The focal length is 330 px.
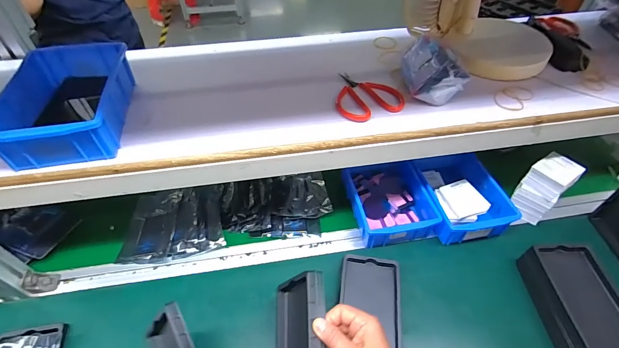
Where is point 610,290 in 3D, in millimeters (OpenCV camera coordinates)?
(447, 173, 496)

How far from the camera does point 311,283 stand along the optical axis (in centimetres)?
41.9

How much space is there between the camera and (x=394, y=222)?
0.608 metres

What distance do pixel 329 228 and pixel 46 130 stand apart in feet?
1.569

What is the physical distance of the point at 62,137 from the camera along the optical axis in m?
0.374

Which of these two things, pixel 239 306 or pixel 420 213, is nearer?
pixel 239 306

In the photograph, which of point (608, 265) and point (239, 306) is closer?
point (239, 306)

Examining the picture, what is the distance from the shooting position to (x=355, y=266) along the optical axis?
1.791ft

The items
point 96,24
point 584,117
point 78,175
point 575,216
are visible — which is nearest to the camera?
point 78,175

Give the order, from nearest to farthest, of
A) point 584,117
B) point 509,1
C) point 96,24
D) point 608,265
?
point 584,117
point 608,265
point 96,24
point 509,1

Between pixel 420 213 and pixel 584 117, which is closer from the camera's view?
pixel 584 117

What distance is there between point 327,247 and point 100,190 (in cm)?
36.7

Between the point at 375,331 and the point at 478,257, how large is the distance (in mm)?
316

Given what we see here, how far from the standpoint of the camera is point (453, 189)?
2.019ft

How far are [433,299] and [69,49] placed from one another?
0.665 meters

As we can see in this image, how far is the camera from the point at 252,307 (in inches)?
20.60

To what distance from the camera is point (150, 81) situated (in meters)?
0.555

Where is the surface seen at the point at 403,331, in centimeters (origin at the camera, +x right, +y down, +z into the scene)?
(13.7, 22.9, 48.7)

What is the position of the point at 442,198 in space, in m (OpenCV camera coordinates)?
(0.243, 0.045, 0.609)

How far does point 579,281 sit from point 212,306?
1.903 ft

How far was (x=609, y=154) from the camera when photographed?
28.79 inches

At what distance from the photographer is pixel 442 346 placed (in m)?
0.489

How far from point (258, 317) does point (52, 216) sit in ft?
1.379
